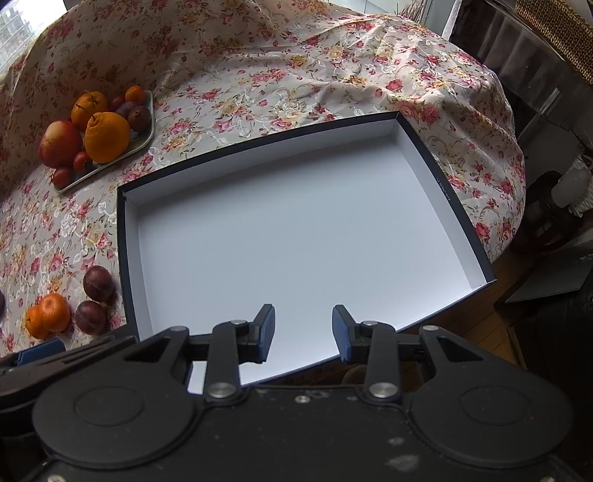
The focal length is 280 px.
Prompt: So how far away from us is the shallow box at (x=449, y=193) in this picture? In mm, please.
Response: Depth: 246 millimetres.

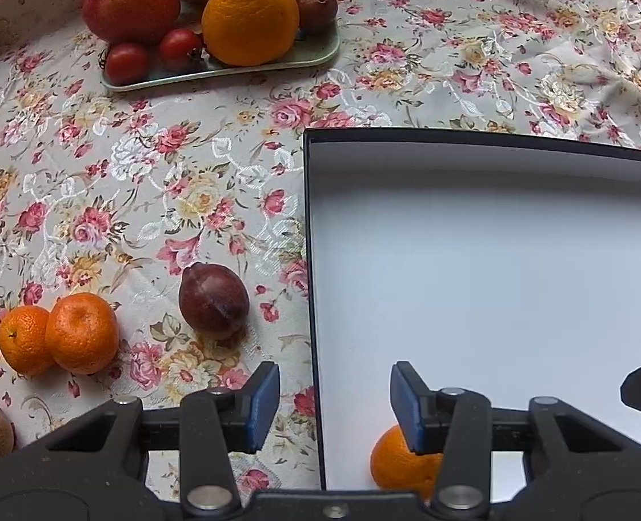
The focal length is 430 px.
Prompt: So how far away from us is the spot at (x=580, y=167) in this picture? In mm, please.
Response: Depth: 246 millimetres.

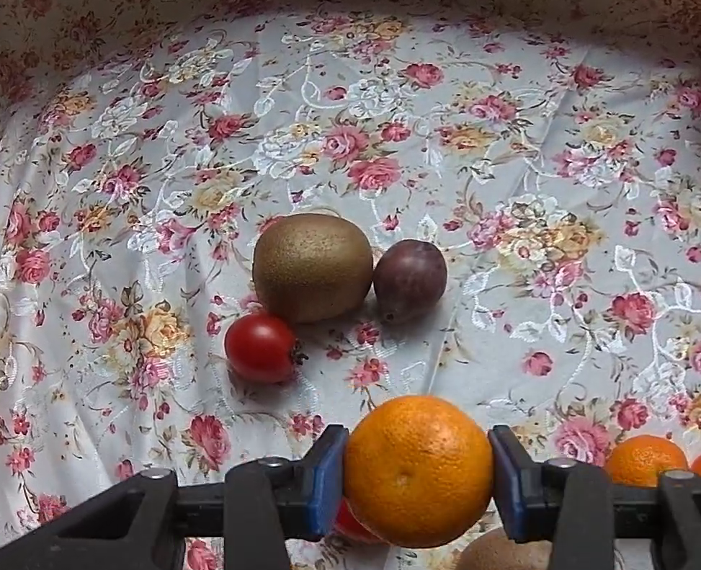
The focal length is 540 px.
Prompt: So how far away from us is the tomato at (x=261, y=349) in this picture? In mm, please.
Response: Depth: 236 millimetres.

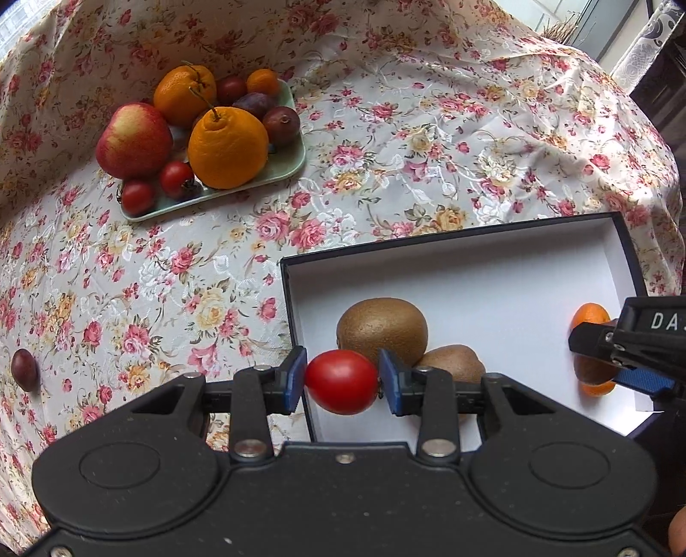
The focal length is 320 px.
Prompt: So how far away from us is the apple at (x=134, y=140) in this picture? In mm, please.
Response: Depth: 203 millimetres.

